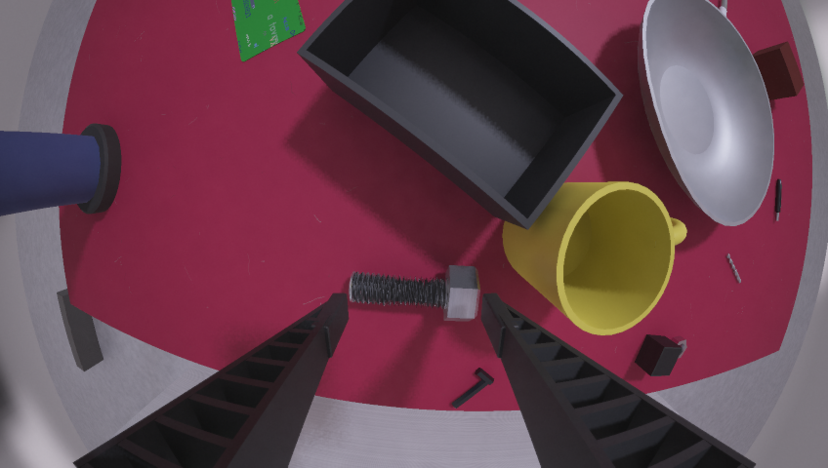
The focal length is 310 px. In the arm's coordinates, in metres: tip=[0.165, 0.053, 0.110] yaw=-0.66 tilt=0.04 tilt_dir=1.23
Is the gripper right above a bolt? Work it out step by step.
Bolt: pixel (422, 292)
Where the gripper would land: (415, 284)
Offset right in the image ~ 0.004 m
Offset up in the image ~ -0.004 m
Image right, in the arm's axes = (cos(yaw), sin(yaw)) = (cos(-0.66), sin(-0.66)) = (0.790, -0.613)
Image up, in the arm's axes = (-sin(yaw), cos(yaw)) = (0.613, 0.790)
Move = offset right * image right + offset up * image up = 0.004 * (0.790, -0.613) + (-0.004) * (0.613, 0.790) = (0.001, -0.006) m
Goal = tip + move = (0.165, 0.053) + (0.001, -0.006) = (0.166, 0.047) m
Length of the move = sqrt(0.001**2 + (-0.006)**2) = 0.006 m
Lined up (within 0.02 m)? 0.006 < 0.02, so yes
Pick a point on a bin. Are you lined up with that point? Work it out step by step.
Bin: pixel (470, 92)
Where the gripper would land: (415, 284)
Offset right in the image ~ 0.034 m
Offset up in the image ~ 0.118 m
Image right, in the arm's axes = (cos(yaw), sin(yaw)) = (cos(-0.66), sin(-0.66)) = (0.790, -0.613)
Image up, in the arm's axes = (-sin(yaw), cos(yaw)) = (0.613, 0.790)
Move = offset right * image right + offset up * image up = 0.034 * (0.790, -0.613) + 0.118 * (0.613, 0.790) = (0.099, 0.072) m
Goal = tip + move = (0.165, 0.053) + (0.099, 0.072) = (0.264, 0.125) m
Length of the move = sqrt(0.099**2 + 0.072**2) = 0.122 m
Lined up (within 0.02 m)? 0.122 >= 0.02, so no
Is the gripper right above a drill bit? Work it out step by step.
Drill bit: pixel (733, 268)
Where the gripper would land: (415, 284)
Offset right in the image ~ 0.328 m
Offset up in the image ~ -0.006 m (measured in the arm's xy plane; from this camera angle, the point appears above the landing spot)
Image right, in the arm's axes = (cos(yaw), sin(yaw)) = (cos(-0.66), sin(-0.66)) = (0.790, -0.613)
Image up, in the arm's axes = (-sin(yaw), cos(yaw)) = (0.613, 0.790)
Move = offset right * image right + offset up * image up = 0.328 * (0.790, -0.613) + (-0.006) * (0.613, 0.790) = (0.255, -0.206) m
Goal = tip + move = (0.165, 0.053) + (0.255, -0.206) = (0.420, -0.153) m
Length of the move = sqrt(0.255**2 + (-0.206)**2) = 0.328 m
Lined up (within 0.02 m)? 0.328 >= 0.02, so no
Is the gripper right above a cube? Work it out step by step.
Cube: pixel (658, 355)
Where the gripper would land: (415, 284)
Offset right in the image ~ 0.198 m
Offset up in the image ~ -0.068 m
Image right, in the arm's axes = (cos(yaw), sin(yaw)) = (cos(-0.66), sin(-0.66)) = (0.790, -0.613)
Image up, in the arm's axes = (-sin(yaw), cos(yaw)) = (0.613, 0.790)
Move = offset right * image right + offset up * image up = 0.198 * (0.790, -0.613) + (-0.068) * (0.613, 0.790) = (0.115, -0.175) m
Goal = tip + move = (0.165, 0.053) + (0.115, -0.175) = (0.280, -0.122) m
Length of the move = sqrt(0.115**2 + (-0.175)**2) = 0.209 m
Lined up (within 0.02 m)? 0.209 >= 0.02, so no
